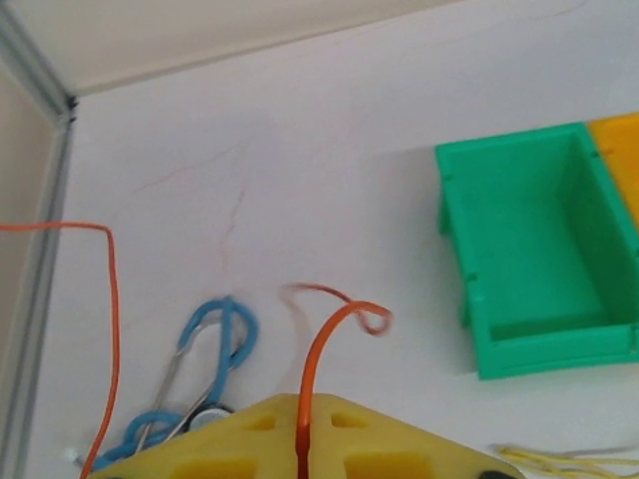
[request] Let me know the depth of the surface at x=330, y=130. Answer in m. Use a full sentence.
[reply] The distance from the camera to the surface at x=330, y=130 is 0.570 meters.
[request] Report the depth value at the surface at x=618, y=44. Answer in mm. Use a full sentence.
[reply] The camera is separated from the surface at x=618, y=44 by 570 millimeters.
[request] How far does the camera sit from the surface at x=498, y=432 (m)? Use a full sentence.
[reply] Seen from the camera, the surface at x=498, y=432 lies at a depth of 0.388 meters.
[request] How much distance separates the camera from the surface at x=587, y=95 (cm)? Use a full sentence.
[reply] The surface at x=587, y=95 lies at roughly 53.9 centimeters from the camera.
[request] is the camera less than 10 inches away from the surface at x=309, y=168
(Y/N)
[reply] N
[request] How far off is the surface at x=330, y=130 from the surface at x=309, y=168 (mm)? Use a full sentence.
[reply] The distance from the surface at x=309, y=168 to the surface at x=330, y=130 is 54 millimeters.
